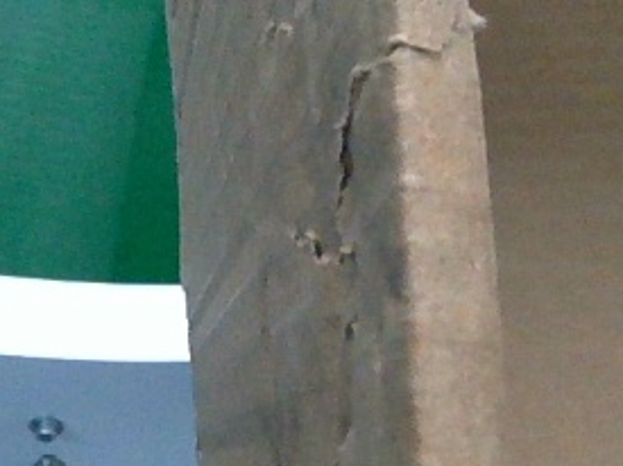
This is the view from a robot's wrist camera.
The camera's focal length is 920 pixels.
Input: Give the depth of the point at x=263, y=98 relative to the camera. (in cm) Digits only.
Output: 10.0
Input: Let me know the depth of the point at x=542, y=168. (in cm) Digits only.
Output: 28.6
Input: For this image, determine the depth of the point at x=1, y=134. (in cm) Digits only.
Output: 69.0
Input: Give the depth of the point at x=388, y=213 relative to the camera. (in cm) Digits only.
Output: 6.1
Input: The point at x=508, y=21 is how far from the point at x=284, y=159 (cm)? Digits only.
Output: 22.8
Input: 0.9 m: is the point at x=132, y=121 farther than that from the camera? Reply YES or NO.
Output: NO
